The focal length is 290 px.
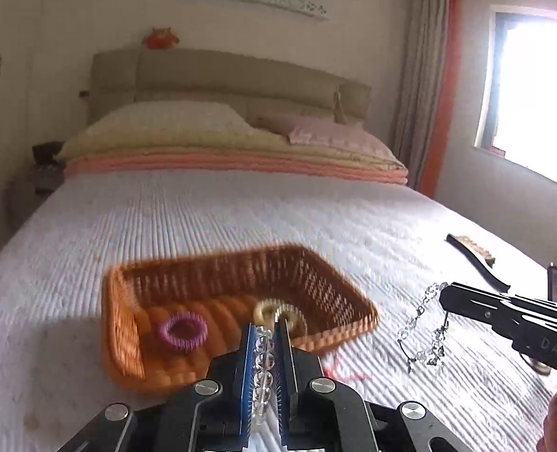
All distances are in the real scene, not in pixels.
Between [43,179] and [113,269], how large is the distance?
57.11 inches

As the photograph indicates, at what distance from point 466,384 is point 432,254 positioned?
0.442 metres

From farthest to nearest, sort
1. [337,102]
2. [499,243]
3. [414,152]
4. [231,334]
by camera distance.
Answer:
[414,152]
[337,102]
[499,243]
[231,334]

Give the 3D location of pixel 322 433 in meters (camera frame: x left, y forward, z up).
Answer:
(-0.012, 0.063, -0.055)

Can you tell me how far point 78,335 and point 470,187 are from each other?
7.279 ft

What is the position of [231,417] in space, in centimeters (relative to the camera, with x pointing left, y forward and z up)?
(1.2, 6.4, -5.0)

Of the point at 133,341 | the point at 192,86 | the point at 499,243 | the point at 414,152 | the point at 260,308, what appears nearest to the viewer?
the point at 133,341

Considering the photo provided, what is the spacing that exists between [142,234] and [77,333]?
0.949 ft

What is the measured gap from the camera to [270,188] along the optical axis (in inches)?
39.58

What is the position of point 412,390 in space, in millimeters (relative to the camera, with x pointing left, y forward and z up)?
(-161, 275, -187)

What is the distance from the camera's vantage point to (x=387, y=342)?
35.0cm

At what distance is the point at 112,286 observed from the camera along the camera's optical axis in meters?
0.278

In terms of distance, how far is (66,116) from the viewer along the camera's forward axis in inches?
54.63

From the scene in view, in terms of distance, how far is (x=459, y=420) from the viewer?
0.752 ft

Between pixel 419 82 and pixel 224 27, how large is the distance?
1.529 metres

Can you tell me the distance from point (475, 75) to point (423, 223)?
157.0 centimetres

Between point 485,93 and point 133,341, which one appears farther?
point 485,93

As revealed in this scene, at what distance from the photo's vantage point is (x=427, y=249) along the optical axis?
707 millimetres

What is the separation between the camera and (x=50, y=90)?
126.5 cm

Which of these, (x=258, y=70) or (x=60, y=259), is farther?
(x=258, y=70)

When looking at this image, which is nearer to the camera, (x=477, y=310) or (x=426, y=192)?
(x=477, y=310)

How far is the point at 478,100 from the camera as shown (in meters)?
1.581

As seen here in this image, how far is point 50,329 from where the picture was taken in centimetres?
25.9
